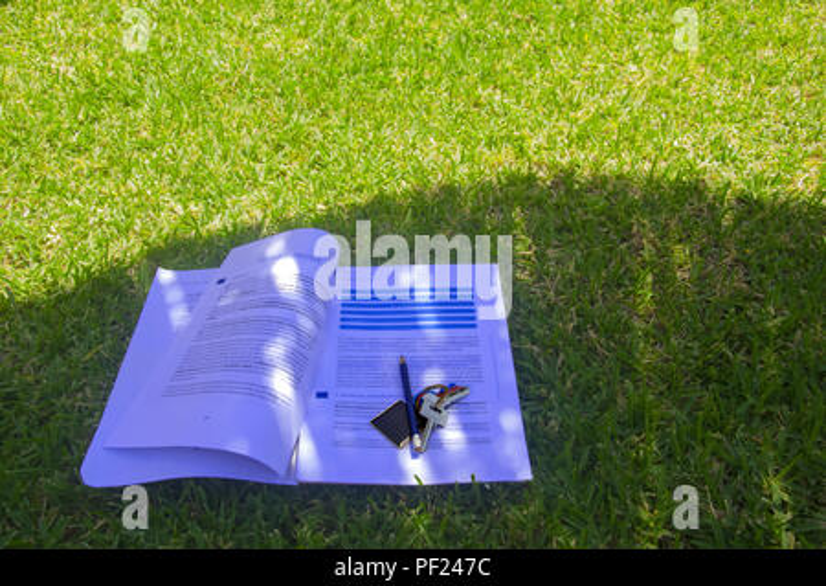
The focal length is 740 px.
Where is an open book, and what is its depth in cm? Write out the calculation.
Pixel: (309, 373)
Endpoints: (114, 384), (511, 366)
Size in the image = √((511 - 114)² + (384 - 366)²) = 397 px
Actual size ≈ 41.0 cm
Distance from the camera = focal length · actual size / size in the image = 740 · 41.0 / 397 = 76.4 cm
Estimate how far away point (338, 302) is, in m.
0.851
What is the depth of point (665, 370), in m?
0.808
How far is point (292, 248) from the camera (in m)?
0.852
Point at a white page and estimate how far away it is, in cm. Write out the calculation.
Pixel: (237, 359)
Endpoints: (184, 445), (318, 230)
Size in the image = √((318 - 184)² + (445 - 230)²) = 253 px
Actual size ≈ 25.7 cm
Distance from the camera = focal length · actual size / size in the image = 740 · 25.7 / 253 = 75.2 cm
